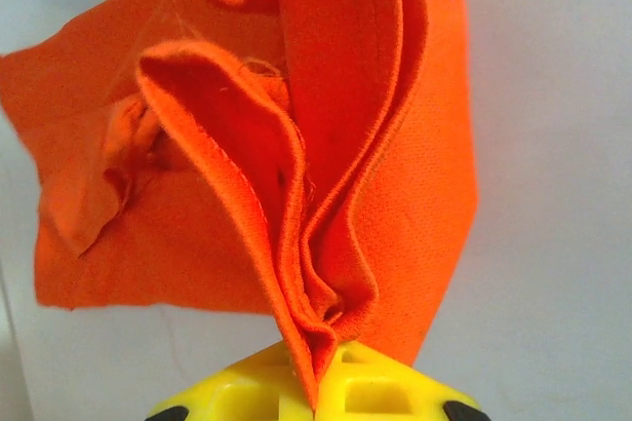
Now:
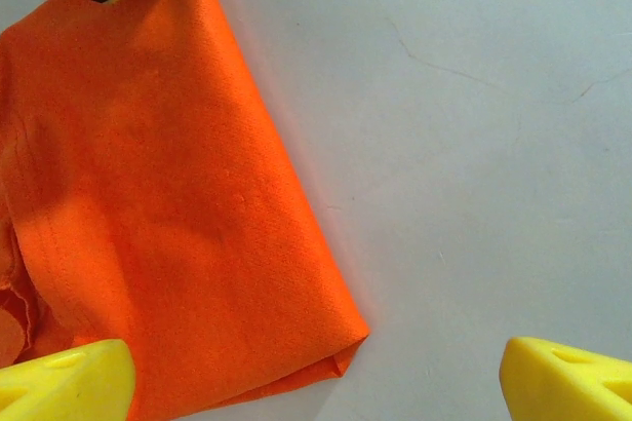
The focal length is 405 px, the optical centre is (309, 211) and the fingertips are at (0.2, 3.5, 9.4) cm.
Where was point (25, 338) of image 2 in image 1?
[119, 207]
